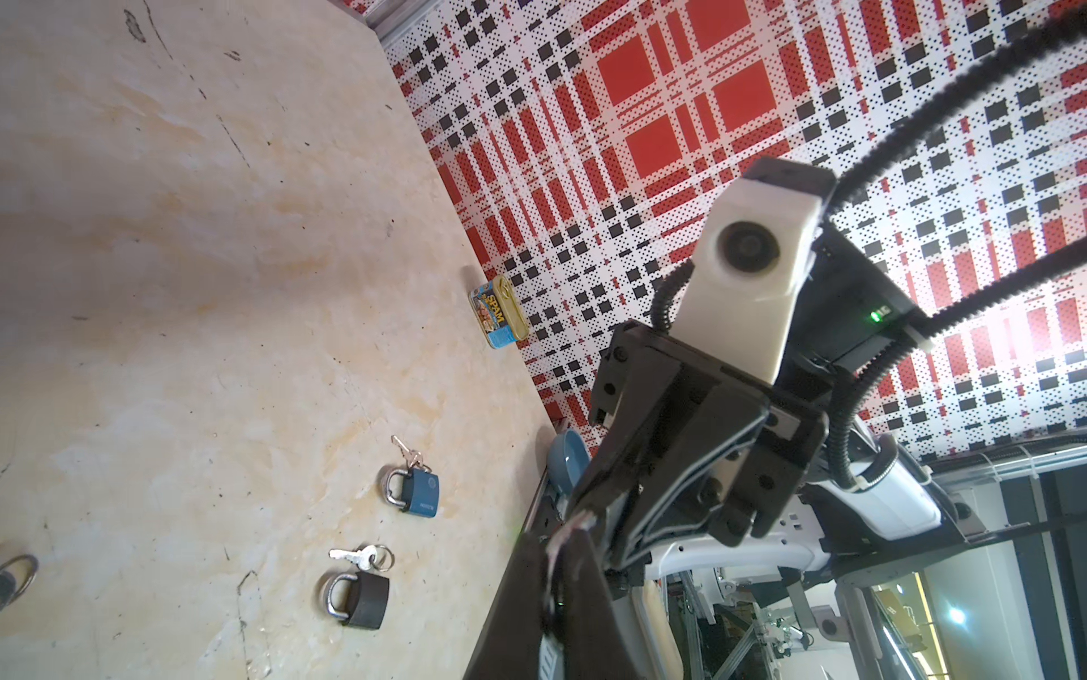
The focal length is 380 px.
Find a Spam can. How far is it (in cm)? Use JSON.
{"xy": [500, 315], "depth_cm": 58.5}
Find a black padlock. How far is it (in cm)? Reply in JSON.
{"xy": [368, 589], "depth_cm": 28.4}
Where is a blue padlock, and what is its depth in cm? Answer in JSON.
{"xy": [416, 501], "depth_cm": 35.0}
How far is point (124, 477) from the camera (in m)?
0.200
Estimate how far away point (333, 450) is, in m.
0.307
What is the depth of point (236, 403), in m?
0.257
